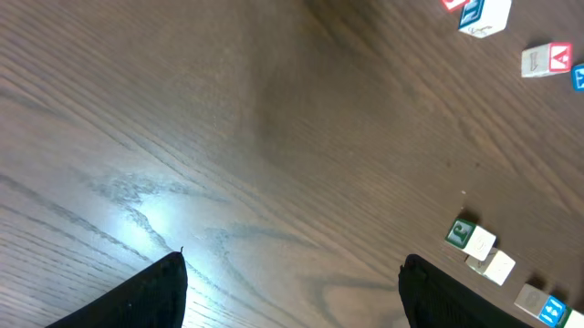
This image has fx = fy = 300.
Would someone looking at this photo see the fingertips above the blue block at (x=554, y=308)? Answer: Yes.
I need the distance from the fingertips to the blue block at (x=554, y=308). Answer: From the fingertips, the distance to the blue block at (x=554, y=308) comes to 44.0cm.
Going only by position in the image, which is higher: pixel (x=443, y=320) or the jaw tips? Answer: In the image, the jaw tips appear higher than pixel (x=443, y=320).
